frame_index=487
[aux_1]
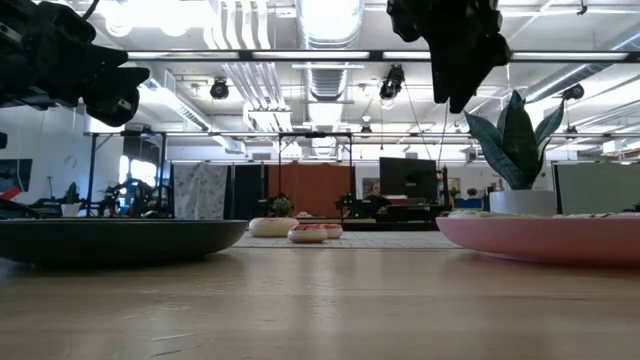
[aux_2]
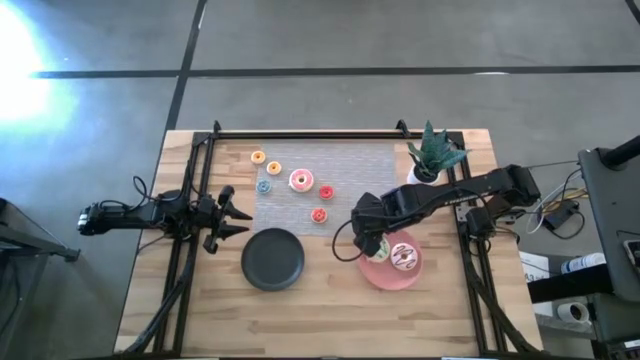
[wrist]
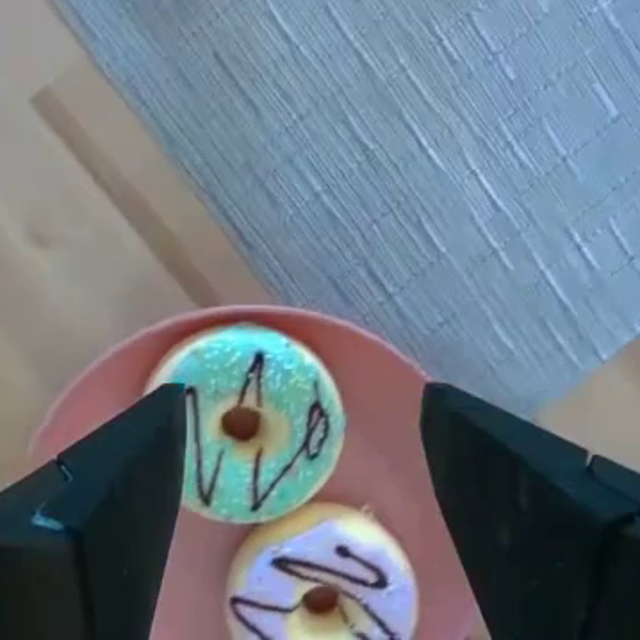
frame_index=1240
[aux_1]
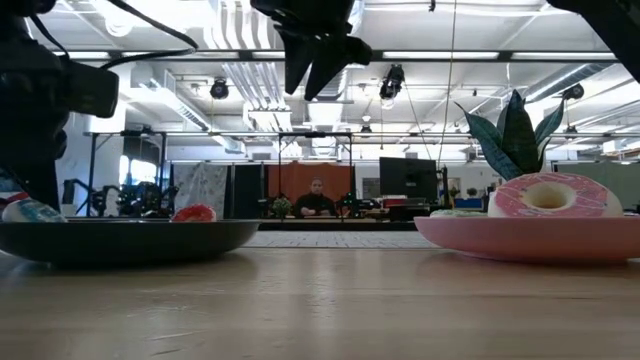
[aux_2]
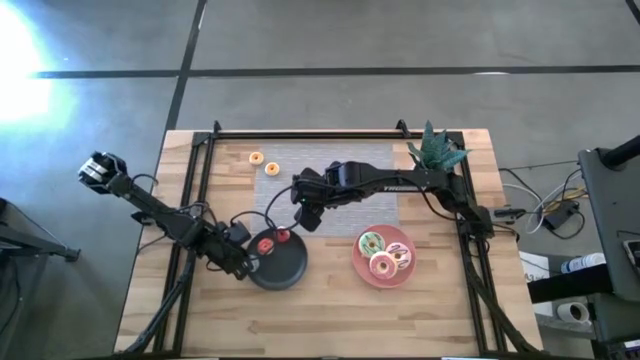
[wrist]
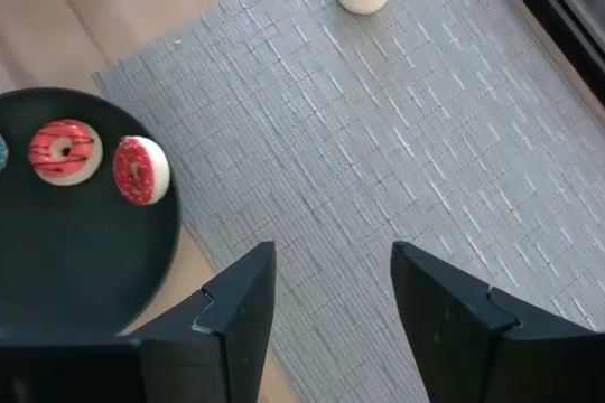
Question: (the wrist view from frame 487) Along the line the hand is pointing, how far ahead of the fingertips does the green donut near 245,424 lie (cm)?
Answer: 10.1

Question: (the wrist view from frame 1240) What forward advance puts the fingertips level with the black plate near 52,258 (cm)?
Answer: 14.3

